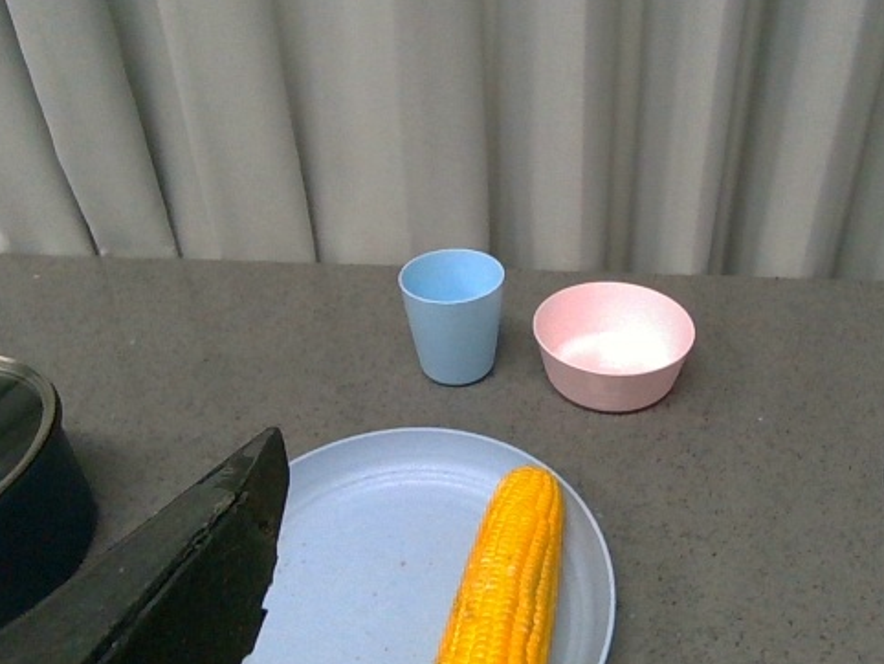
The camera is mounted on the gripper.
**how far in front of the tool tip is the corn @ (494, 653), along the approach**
116mm.

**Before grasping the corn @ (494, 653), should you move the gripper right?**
No.

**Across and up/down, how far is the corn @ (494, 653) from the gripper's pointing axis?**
16mm to the left and 227mm down.

